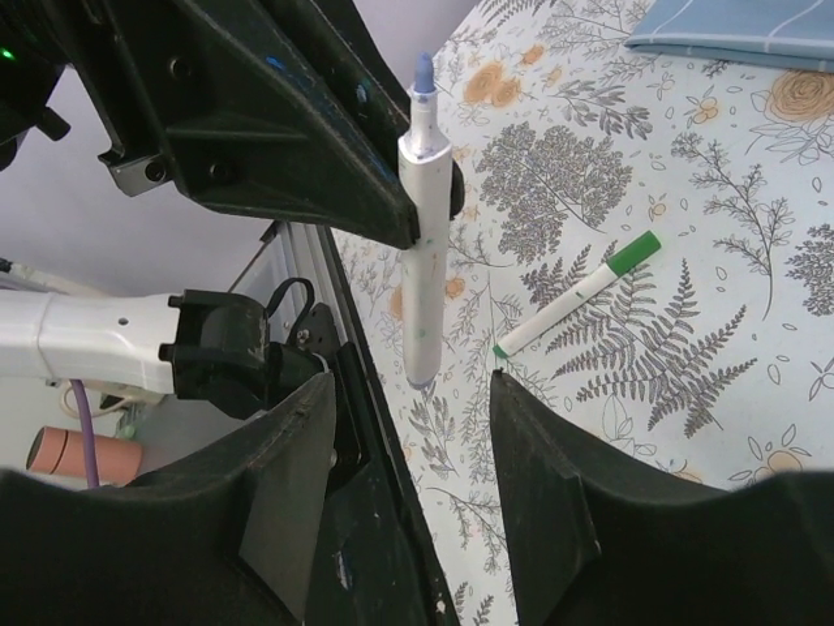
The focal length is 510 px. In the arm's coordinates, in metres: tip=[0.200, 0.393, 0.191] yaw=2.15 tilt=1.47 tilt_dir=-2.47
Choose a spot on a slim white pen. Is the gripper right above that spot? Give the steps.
Slim white pen: pixel (644, 247)
Going straight down, the gripper lands at: (651, 489)
Gap right in the picture ≈ 0.033 m
Gap up in the picture ≈ 0.130 m
Picture right, in the arm's axes = (cos(yaw), sin(yaw)) = (cos(2.15), sin(2.15)) = (-0.547, 0.837)
Picture up, in the arm's axes = (-sin(yaw), cos(yaw)) = (-0.837, -0.547)
Move = gap right × picture right + gap up × picture up = 0.033 × (-0.547, 0.837) + 0.130 × (-0.837, -0.547) = (-0.127, -0.043) m
Goal = tip + move = (0.200, 0.393) + (-0.127, -0.043) = (0.073, 0.350) m
Distance to move = √((-0.127)² + (-0.043)²) = 0.134 m
Lined up (within 0.02 m)? 0.134 ≥ 0.02, so no
